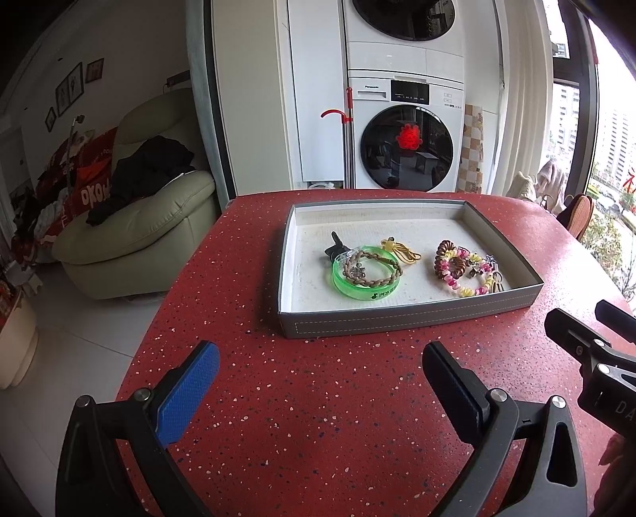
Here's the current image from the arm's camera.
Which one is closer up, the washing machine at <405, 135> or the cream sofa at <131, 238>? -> the cream sofa
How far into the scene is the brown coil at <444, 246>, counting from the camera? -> 26.6 centimetres
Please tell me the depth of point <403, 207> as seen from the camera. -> 36.0 centimetres
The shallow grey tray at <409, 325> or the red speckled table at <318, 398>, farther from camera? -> the shallow grey tray
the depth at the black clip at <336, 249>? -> 28.5 centimetres
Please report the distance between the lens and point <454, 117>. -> 92.6 centimetres
